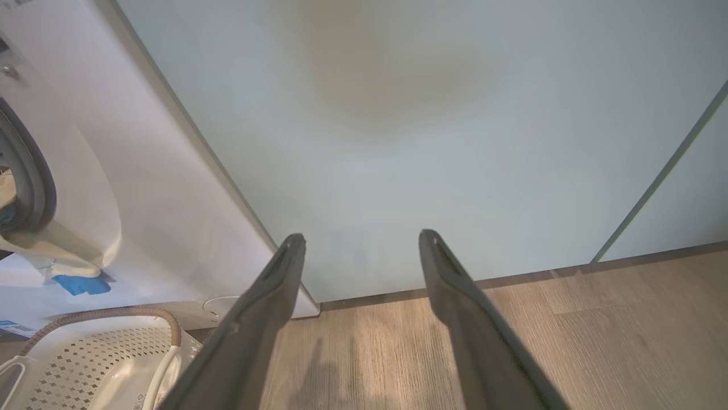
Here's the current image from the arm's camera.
Query: Find the distance between the point at (602, 17) and the camera.
Result: Around 0.159 metres.
Query: Find the distance between the washing machine located at (142, 199) and the camera.
Result: Around 0.240 metres.
Query: Find the distance between the point at (382, 176) and the camera.
Result: Around 0.242 metres.
Query: Find the distance between the point at (183, 228) and the camera.
Result: Around 0.274 metres.
Query: Find the distance between the point at (398, 52) and the camera.
Result: Around 0.165 metres.
Query: Find the distance between the point at (446, 389) and the camera.
Result: Around 0.396 metres.
Query: What is the distance between the camera and the point at (208, 320)?
Result: It's about 0.453 metres away.
Query: What is the depth value of the point at (248, 146)?
Result: Depth: 0.208 metres.
